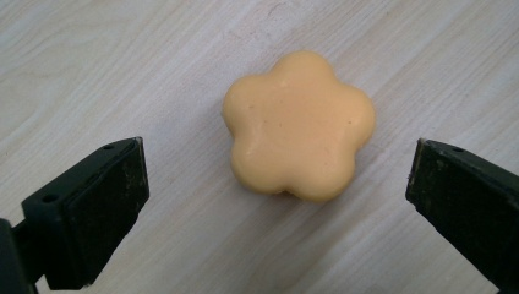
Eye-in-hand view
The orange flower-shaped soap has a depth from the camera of 10.3 centimeters.
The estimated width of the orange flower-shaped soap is 5.6 centimeters.
